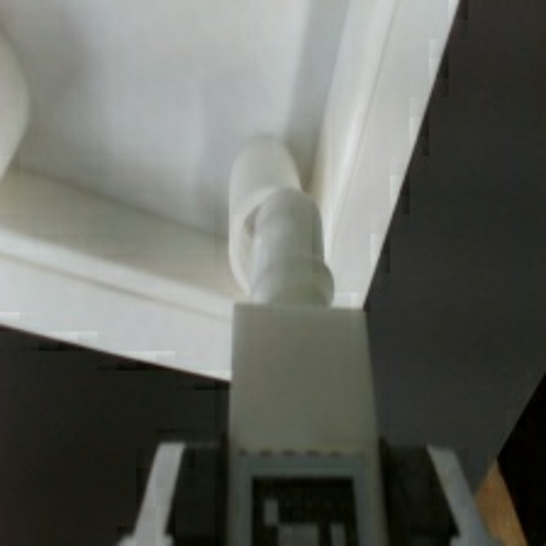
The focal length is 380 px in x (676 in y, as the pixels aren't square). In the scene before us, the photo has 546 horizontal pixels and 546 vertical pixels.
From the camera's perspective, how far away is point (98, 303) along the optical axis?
161 millimetres

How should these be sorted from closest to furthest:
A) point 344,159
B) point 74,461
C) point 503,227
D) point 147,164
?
1. point 344,159
2. point 147,164
3. point 503,227
4. point 74,461

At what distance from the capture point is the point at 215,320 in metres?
0.17

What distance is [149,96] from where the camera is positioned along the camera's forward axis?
0.513 feet

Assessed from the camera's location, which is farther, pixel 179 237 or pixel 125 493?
pixel 125 493

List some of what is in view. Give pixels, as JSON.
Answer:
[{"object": "rounded peg", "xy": [274, 232]}]

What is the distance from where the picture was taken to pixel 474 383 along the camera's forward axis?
238 millimetres

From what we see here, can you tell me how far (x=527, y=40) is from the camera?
0.540 ft

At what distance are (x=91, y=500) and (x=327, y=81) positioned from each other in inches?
8.04

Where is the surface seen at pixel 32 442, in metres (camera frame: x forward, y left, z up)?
(0.220, 0.139, -0.056)

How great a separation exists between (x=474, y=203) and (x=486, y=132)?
0.85 inches

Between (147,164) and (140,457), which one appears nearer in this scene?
(147,164)

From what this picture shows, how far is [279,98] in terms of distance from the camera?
161 millimetres

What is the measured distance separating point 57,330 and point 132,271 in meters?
0.04

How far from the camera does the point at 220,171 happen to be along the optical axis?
170 millimetres

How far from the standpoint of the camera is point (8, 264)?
0.494ft

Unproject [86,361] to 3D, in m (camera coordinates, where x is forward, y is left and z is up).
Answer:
(0.204, 0.100, -0.028)

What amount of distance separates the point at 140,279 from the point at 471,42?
150 mm
